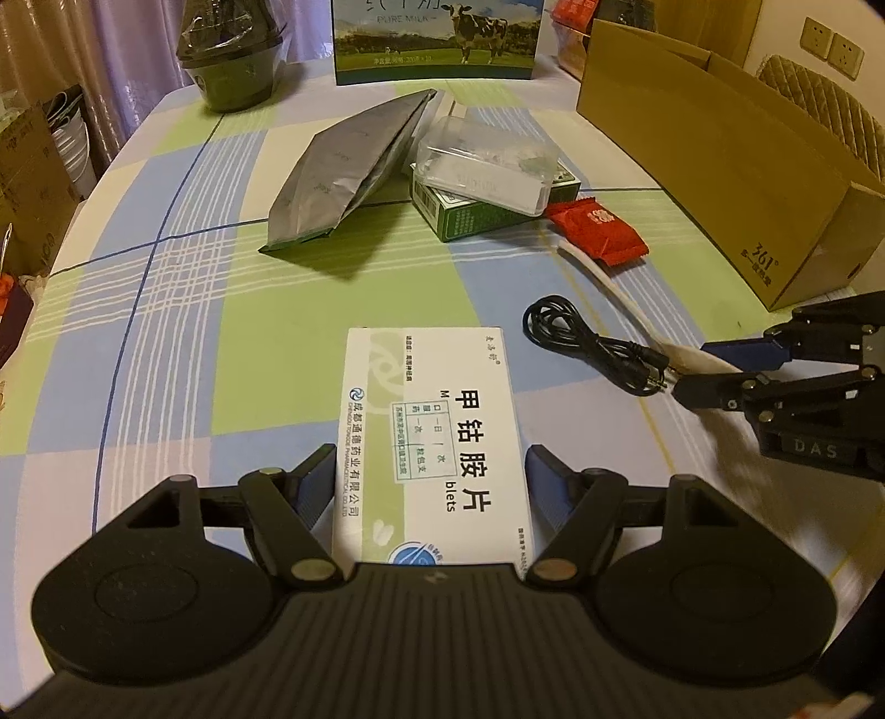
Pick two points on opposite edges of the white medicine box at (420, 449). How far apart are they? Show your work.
Actual size ≈ 6.6 cm
Edge pixels: (337, 448), (521, 452)
Size in pixels = sqrt((521 - 337)^2 + (452 - 448)^2) = 184 px
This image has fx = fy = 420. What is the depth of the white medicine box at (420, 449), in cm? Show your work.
Depth = focal length * actual size / size in pixels = 420 * 6.6 / 184 = 15.1 cm
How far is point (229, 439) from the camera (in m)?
0.18
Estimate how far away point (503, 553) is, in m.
0.12
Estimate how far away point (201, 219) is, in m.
0.28
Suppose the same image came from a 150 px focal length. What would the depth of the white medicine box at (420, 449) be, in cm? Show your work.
Depth = focal length * actual size / size in pixels = 150 * 6.6 / 184 = 5.4 cm
